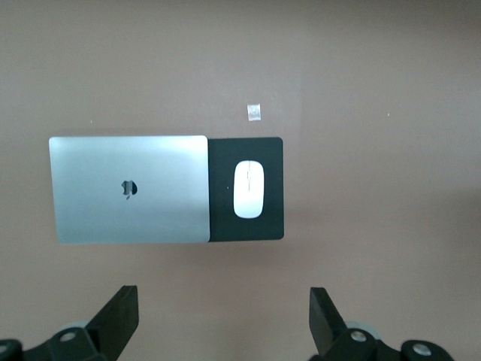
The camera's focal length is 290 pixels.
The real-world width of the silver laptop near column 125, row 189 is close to 206 mm.
